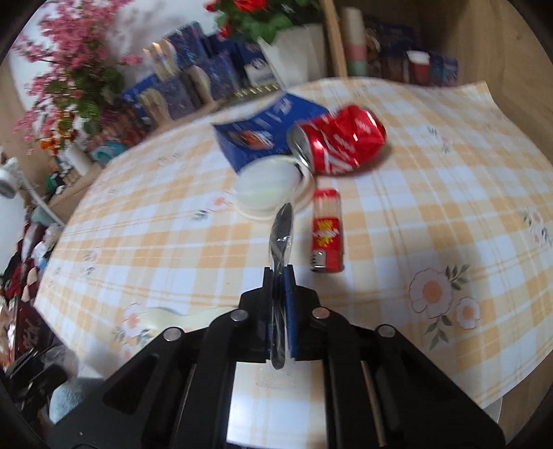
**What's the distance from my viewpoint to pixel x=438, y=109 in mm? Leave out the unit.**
277

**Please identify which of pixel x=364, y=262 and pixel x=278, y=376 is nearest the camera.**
pixel x=278, y=376

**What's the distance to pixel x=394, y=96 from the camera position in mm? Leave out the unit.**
325

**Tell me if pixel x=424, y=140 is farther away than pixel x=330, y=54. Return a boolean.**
False

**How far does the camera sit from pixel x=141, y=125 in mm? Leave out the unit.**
675

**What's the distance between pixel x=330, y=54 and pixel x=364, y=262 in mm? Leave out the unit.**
509

